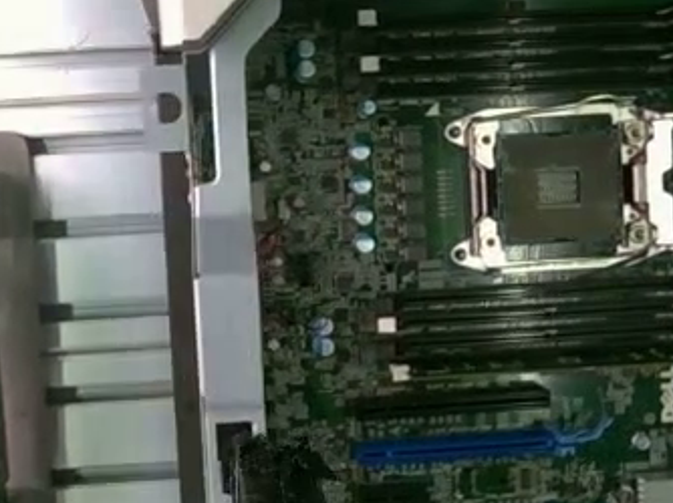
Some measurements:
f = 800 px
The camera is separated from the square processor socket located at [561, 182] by 37.7 cm.
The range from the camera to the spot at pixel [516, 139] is 37.2 cm.
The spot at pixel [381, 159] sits 36.6 cm from the camera.
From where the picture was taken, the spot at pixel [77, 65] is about 36.1 cm away.
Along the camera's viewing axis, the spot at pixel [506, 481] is 38.3 cm out.
